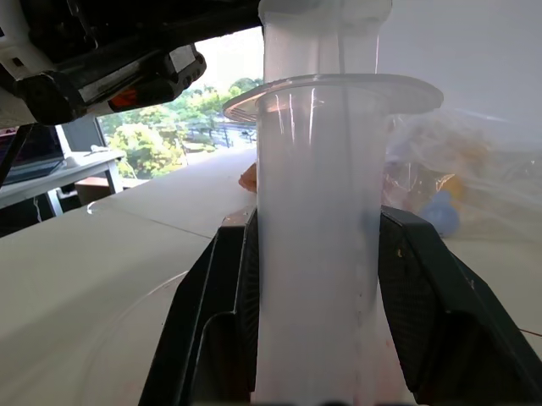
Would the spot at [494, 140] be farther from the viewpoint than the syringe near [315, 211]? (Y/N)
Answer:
Y
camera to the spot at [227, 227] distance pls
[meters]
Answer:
0.085m
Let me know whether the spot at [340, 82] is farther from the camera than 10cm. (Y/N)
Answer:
N
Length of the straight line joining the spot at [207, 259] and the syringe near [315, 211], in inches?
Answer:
1.1in
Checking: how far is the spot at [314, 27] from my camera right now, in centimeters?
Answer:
8.2cm
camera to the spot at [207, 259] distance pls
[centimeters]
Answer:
7.3cm
